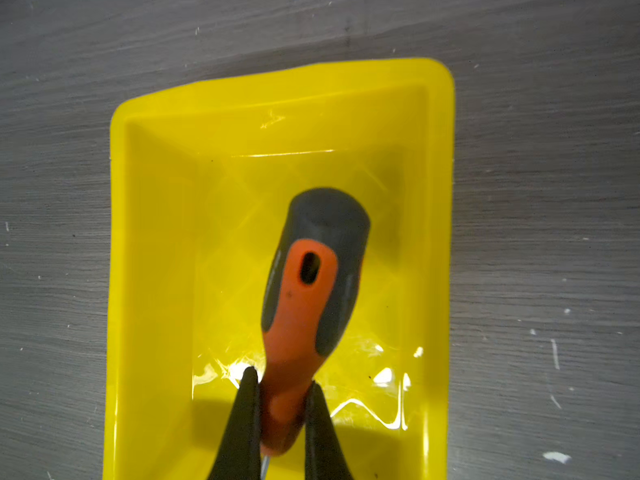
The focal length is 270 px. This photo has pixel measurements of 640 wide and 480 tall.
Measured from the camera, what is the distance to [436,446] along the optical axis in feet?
0.394

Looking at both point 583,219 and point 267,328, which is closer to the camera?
point 267,328

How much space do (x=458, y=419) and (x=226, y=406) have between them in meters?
0.165

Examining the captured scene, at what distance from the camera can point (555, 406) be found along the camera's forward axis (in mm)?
173

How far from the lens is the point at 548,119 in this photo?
175mm

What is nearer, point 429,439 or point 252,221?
point 429,439

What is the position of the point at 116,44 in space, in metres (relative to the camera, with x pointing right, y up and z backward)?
(-0.190, 0.171, -0.240)

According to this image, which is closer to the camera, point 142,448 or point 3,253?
point 142,448

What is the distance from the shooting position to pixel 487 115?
18.1 cm

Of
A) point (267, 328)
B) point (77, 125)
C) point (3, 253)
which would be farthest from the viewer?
point (3, 253)

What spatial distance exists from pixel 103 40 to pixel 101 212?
0.504 feet

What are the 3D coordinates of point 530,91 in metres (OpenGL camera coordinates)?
(0.128, 0.085, -0.177)

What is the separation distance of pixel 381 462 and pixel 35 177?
400 mm

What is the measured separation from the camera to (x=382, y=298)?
189 millimetres

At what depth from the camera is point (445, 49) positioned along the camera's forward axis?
7.32 inches

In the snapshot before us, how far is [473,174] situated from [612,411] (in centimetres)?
14.7

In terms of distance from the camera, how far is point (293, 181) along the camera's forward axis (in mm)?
201

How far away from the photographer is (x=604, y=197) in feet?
0.555

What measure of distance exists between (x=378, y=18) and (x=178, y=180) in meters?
0.178

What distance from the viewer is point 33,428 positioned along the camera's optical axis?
0.862 ft

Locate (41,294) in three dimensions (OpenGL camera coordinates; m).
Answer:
(-0.287, -0.052, -0.260)

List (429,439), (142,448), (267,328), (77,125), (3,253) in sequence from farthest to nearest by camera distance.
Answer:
1. (3,253)
2. (77,125)
3. (142,448)
4. (429,439)
5. (267,328)

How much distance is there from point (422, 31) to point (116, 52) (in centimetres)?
26.6
